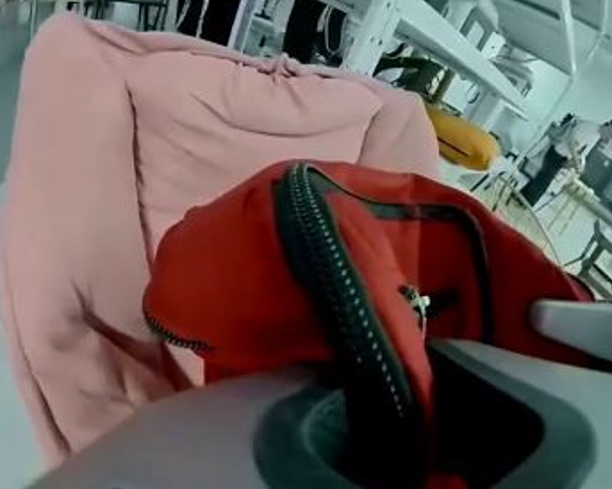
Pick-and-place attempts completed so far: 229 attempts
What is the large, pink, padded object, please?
It looks like a soft, cushioned chair.
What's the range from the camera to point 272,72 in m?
~0.349 m.
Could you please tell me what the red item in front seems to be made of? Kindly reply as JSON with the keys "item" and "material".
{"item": "red item", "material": "fabric"}
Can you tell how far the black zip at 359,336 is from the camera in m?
~0.084 m.
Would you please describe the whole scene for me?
A gripper is at the bottom of the view, with a red fabric item that has dark zips right in front of it. Behind that is a big pink padded seat. The background is a bright, cluttered room with white framework, a mustard-yellow object and some other furniture.
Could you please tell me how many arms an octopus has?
An octopus has eight arms.
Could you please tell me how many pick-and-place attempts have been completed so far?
So far, 229 pick-and-place attempts have been completed.
